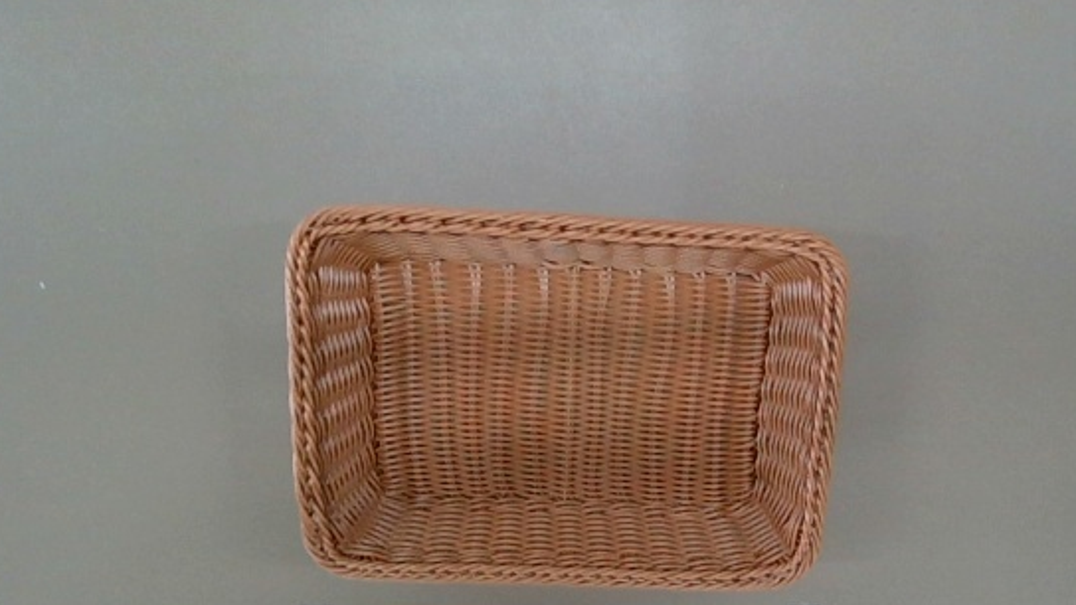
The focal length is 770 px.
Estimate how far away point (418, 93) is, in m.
0.50
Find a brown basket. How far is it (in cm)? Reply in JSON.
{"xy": [540, 396], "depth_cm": 53.9}
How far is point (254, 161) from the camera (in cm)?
50.1
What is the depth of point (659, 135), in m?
0.51
